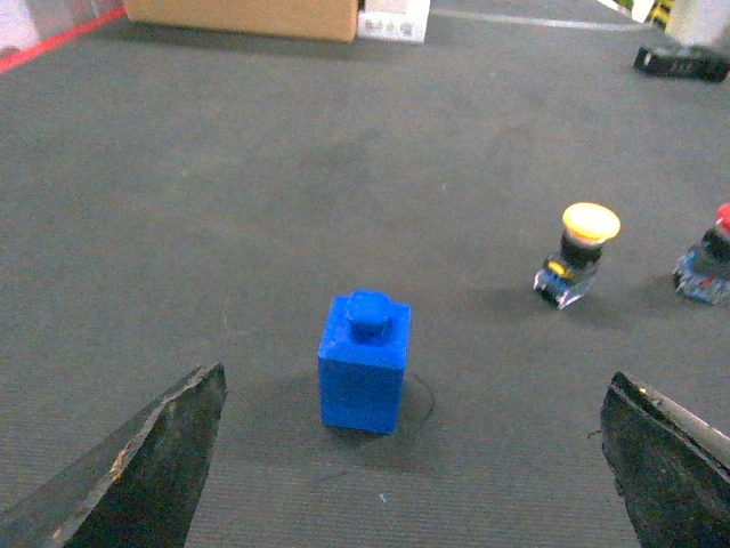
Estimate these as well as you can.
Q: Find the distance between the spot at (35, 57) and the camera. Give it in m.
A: The spot at (35, 57) sits about 0.744 m away.
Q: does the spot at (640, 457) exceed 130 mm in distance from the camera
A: No
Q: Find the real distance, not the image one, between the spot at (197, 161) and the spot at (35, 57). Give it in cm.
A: Approximately 46.6 cm.
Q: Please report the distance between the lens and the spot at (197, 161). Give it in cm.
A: About 52.7 cm.
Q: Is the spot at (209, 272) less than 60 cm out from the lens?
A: Yes
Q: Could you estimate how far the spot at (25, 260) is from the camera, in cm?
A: Around 38.1 cm.
